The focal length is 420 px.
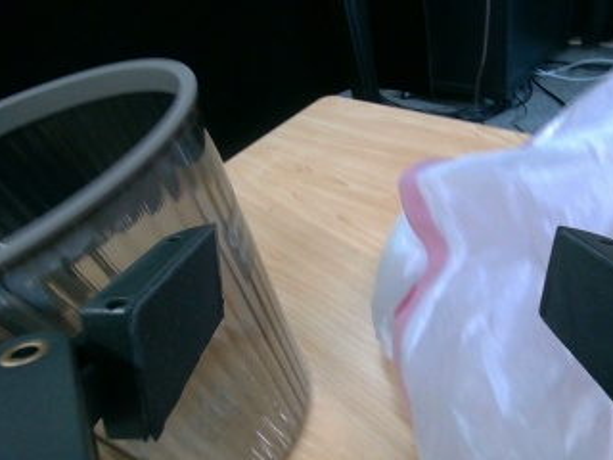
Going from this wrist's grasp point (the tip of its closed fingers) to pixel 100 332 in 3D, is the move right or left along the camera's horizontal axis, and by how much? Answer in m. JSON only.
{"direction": "left", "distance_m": 0.050}

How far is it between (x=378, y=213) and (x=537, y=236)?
31.3 centimetres

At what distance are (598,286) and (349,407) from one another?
0.944 feet

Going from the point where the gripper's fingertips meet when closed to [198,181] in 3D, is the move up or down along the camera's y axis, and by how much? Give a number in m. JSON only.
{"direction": "up", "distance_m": 0.029}

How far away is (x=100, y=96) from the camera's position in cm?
28.0

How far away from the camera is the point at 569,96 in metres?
1.60

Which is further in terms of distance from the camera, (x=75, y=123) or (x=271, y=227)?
(x=271, y=227)

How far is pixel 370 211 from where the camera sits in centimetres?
50.1

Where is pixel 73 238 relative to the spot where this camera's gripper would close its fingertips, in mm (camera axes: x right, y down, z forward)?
(-103, -3, 47)

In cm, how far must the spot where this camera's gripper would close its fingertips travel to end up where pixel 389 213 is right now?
38.6

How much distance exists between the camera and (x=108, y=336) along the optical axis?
6.7 cm

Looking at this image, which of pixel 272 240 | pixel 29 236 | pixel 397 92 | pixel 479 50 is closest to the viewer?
pixel 29 236

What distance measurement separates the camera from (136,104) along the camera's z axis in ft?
0.90

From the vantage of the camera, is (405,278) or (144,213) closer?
(144,213)

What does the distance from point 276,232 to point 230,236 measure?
301mm

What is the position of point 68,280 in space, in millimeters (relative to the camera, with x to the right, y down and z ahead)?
(-88, 19, 162)

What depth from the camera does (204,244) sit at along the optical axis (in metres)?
0.09

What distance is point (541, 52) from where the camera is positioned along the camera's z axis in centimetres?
168.1

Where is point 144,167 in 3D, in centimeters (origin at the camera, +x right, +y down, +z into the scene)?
(-6.4, -2.5, 17.1)

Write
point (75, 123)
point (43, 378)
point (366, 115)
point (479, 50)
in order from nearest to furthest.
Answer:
point (43, 378)
point (75, 123)
point (366, 115)
point (479, 50)

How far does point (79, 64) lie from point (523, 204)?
1.25 meters

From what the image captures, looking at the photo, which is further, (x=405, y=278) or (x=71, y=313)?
(x=405, y=278)

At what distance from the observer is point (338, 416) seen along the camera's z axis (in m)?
0.33

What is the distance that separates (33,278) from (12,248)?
0.042 ft

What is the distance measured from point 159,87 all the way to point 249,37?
1.33 meters

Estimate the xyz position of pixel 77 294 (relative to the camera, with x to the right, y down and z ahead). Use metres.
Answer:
(-0.087, 0.024, 0.165)

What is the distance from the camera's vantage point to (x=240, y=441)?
26.4cm
